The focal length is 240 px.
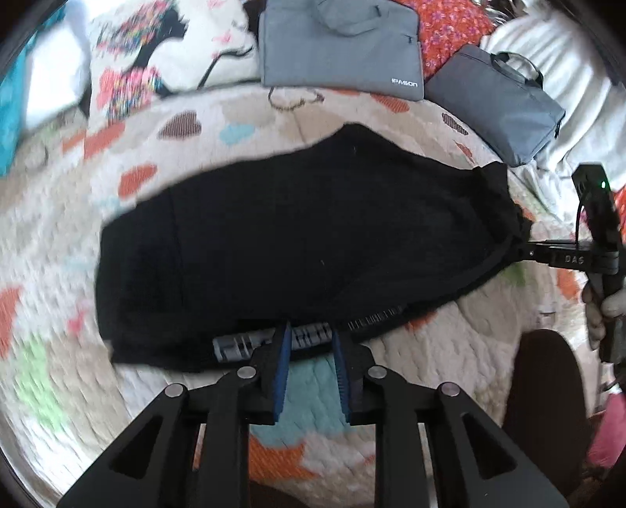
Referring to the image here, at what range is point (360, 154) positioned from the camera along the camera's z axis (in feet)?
0.81

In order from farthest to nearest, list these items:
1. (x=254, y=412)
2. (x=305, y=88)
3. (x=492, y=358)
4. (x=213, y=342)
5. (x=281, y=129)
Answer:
(x=305, y=88) > (x=281, y=129) > (x=492, y=358) > (x=213, y=342) > (x=254, y=412)

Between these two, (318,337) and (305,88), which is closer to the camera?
(318,337)

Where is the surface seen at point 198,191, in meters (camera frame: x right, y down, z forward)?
(-0.099, -0.062, 0.188)

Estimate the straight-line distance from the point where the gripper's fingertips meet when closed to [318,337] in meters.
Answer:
0.03

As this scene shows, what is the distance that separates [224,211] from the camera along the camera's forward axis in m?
0.18

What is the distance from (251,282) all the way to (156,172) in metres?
0.21

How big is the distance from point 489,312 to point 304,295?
184 millimetres

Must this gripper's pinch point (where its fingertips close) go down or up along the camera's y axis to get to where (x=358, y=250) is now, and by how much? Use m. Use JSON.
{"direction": "up", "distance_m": 0.045}

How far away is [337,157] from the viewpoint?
23.8 centimetres

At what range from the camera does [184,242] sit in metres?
0.16

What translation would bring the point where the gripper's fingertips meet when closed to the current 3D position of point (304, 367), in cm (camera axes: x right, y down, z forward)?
(-0.5, 3.8, 2.4)

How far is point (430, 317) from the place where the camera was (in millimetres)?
180

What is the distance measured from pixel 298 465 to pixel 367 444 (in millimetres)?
53

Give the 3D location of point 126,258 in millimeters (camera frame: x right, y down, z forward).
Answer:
(-147, -3, 150)

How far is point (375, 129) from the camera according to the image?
324mm

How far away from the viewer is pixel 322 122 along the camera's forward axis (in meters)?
0.32

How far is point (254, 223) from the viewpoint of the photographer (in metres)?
0.18

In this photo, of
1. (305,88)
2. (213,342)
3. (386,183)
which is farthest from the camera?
(305,88)

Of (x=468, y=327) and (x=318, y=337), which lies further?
(x=468, y=327)

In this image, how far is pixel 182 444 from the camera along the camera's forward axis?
0.05 m

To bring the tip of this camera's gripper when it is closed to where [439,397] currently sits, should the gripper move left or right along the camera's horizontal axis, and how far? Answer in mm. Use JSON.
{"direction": "right", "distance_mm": 41}

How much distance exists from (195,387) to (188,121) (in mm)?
369

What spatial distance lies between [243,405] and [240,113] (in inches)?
15.49

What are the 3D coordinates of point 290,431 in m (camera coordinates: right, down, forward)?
(-0.014, 0.115, 0.135)

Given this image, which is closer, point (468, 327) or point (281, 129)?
point (468, 327)

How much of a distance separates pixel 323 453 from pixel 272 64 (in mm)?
561
